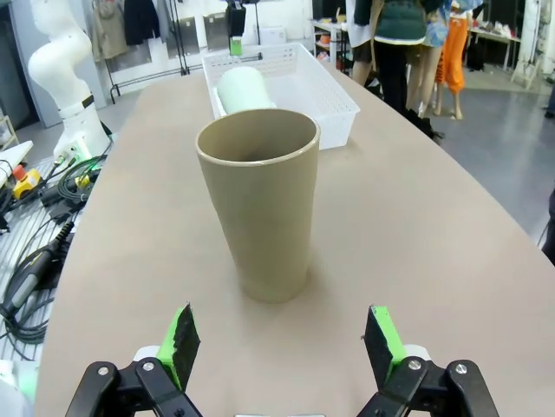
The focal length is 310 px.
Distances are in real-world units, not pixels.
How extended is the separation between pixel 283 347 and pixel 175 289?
0.418 feet

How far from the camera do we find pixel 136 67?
11.042 feet

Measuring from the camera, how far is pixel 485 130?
238.7 cm

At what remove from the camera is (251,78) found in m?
0.46

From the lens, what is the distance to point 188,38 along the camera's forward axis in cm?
321.2

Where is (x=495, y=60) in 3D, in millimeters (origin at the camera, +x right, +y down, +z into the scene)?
(3839, -2850, 4129)

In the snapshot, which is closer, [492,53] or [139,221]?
[139,221]

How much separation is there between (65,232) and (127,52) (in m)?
3.69

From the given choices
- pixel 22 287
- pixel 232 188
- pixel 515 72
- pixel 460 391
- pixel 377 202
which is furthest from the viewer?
pixel 515 72

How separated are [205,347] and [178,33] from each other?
384.9cm

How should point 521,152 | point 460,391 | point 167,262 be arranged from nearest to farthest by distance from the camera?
point 460,391 < point 167,262 < point 521,152

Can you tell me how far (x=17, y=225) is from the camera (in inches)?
25.13

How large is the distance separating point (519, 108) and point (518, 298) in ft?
13.28

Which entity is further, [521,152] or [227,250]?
[521,152]

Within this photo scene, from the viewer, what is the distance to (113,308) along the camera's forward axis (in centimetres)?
29.0

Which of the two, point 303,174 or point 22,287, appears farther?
point 22,287

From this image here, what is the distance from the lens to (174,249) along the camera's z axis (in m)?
0.35

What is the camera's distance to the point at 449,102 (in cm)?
286.8

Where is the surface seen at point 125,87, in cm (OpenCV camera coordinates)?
(-201.0, -173.5, 350.2)

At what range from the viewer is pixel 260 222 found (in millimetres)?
215

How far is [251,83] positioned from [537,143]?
123.38 inches

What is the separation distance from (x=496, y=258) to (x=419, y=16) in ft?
5.98

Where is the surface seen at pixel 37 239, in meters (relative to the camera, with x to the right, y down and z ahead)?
(-0.575, 0.044, 0.591)
